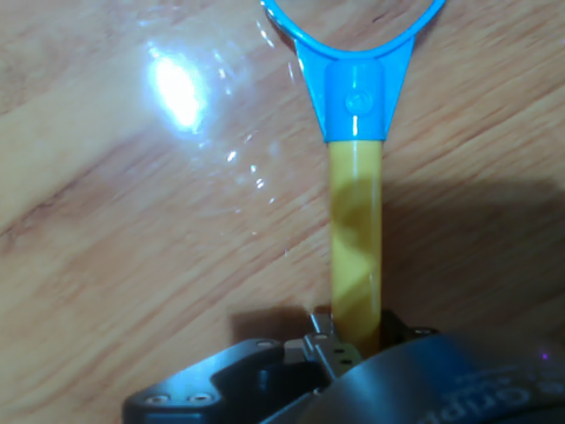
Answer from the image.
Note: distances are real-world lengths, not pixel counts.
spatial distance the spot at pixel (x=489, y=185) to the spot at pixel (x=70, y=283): 18 cm.
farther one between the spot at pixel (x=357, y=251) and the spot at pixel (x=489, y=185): The spot at pixel (x=489, y=185).
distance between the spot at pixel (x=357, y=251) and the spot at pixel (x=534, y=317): 11 cm.
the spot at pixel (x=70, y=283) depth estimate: 23 cm.
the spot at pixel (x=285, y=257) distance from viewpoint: 23 cm.
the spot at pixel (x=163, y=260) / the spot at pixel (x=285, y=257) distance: 5 cm.
